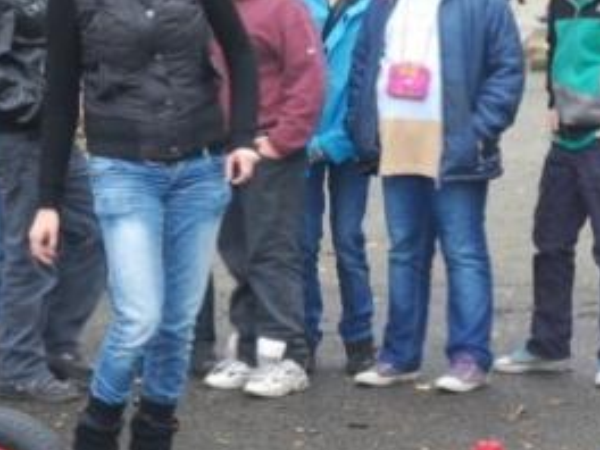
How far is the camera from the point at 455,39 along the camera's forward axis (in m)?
9.75

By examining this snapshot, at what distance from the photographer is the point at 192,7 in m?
7.62

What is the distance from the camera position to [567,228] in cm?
1002

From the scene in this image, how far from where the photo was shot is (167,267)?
7721 mm

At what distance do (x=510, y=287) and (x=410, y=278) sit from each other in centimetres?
228

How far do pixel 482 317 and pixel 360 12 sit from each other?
1.25 meters

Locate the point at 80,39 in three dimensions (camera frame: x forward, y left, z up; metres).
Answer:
(7.66, 0.62, 0.53)

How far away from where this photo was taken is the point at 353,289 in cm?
1016

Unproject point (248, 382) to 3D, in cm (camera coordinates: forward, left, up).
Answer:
(974, 18, -57)

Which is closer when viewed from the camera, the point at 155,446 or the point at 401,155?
the point at 155,446

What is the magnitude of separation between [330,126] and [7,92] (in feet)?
4.11

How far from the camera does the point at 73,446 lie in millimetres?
8017

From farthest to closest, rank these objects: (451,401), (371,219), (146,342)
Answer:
(371,219)
(451,401)
(146,342)

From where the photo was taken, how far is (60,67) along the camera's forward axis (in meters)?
7.66

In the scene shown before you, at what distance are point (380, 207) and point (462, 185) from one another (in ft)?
16.8

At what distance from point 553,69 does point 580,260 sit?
3090 millimetres

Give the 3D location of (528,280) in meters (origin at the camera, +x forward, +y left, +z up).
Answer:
(12.27, -1.03, -0.25)

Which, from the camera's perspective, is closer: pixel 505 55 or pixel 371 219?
pixel 505 55

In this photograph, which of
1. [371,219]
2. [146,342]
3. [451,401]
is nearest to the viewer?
[146,342]

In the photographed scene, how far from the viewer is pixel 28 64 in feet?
32.0

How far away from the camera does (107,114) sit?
7.63m

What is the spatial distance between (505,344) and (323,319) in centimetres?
96

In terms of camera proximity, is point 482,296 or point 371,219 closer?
point 482,296
